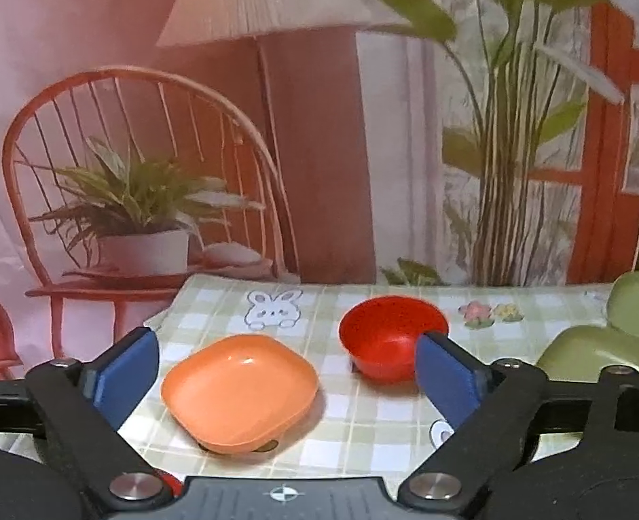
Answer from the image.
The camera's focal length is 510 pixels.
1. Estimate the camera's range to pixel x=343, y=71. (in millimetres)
Approximately 552 mm.
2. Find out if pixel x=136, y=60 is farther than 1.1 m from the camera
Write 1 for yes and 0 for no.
0
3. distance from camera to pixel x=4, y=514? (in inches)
The depth is 1.9 in.
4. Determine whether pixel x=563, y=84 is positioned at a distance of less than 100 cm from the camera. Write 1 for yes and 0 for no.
1
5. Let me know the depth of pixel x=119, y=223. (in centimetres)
About 70.5 cm.
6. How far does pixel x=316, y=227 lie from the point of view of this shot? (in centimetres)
It's about 70.1 cm away.
